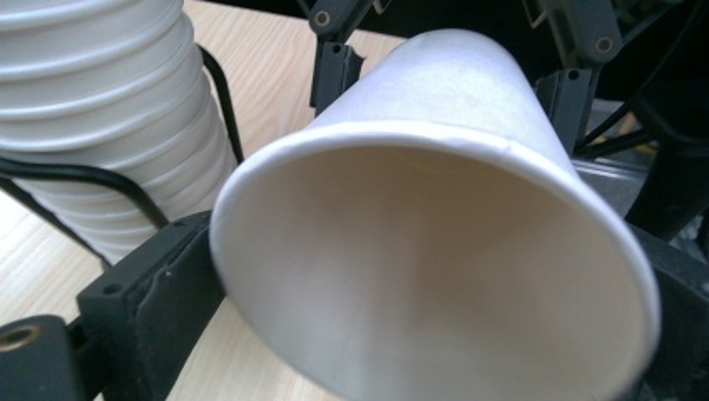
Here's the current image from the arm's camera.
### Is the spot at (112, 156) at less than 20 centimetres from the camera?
yes

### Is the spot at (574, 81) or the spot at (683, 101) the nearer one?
the spot at (574, 81)

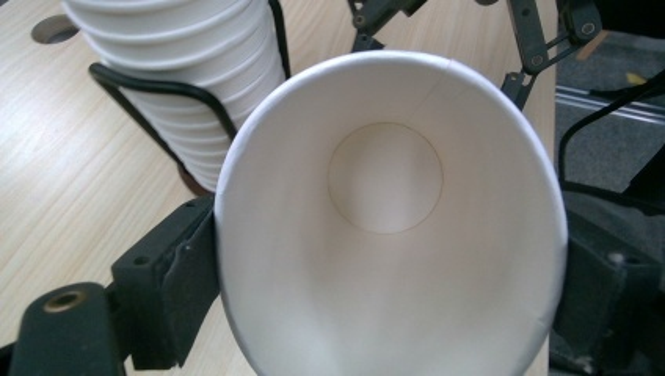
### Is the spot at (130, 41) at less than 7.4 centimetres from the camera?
no

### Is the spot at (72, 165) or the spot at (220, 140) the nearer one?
the spot at (220, 140)

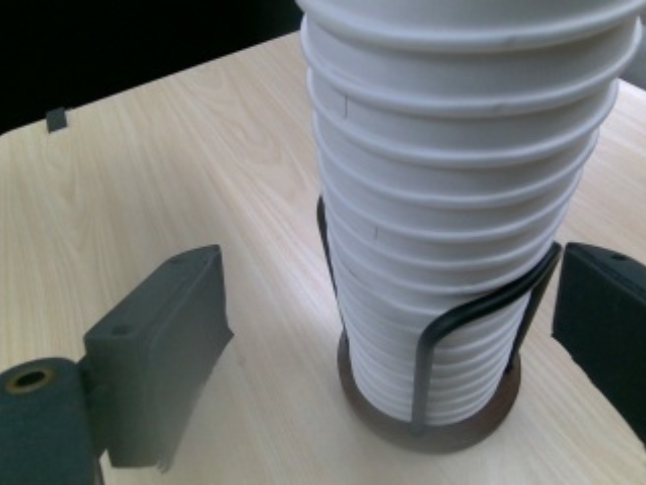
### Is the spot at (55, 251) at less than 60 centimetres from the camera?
yes

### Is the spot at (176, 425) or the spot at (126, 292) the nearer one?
the spot at (176, 425)

